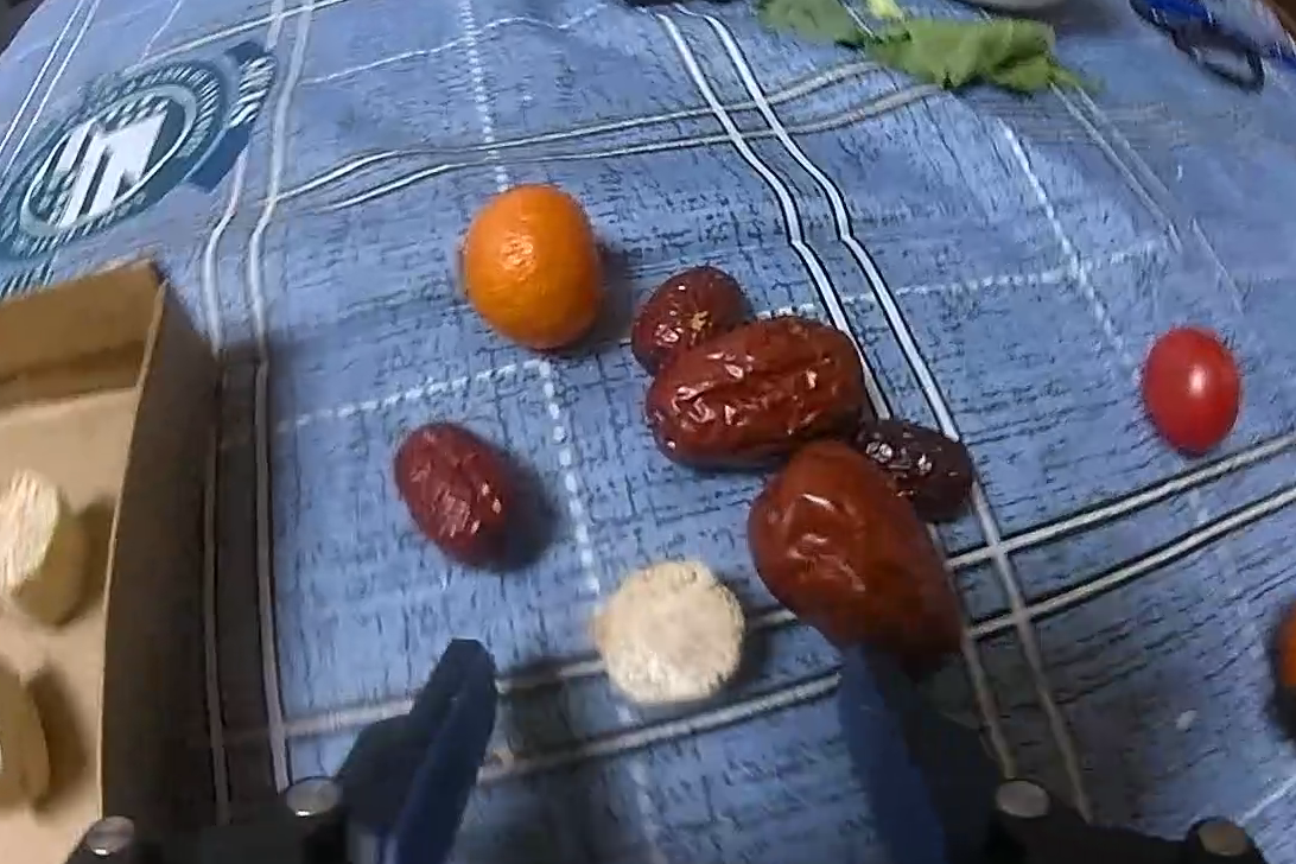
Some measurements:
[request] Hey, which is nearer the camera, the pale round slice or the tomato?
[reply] The pale round slice sits closer.
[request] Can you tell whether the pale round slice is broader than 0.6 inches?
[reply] Yes.
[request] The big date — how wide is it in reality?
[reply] My estimate is 1.1 inches.
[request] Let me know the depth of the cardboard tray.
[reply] About 5.2 inches from the camera.
